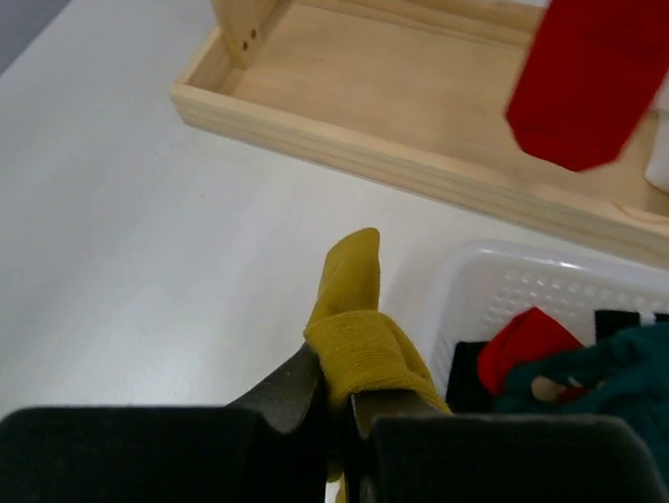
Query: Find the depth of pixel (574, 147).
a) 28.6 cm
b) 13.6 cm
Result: a
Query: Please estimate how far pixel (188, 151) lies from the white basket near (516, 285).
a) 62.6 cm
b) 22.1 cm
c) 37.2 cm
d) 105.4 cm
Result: c
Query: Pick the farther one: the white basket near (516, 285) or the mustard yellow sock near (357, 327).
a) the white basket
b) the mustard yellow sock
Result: a
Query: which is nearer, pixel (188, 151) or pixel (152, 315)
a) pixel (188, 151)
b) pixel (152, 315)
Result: b
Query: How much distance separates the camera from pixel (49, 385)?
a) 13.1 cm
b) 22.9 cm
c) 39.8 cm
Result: c
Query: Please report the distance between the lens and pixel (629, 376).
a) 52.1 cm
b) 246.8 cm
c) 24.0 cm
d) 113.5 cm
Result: c
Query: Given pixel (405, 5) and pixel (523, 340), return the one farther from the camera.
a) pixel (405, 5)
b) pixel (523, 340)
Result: a
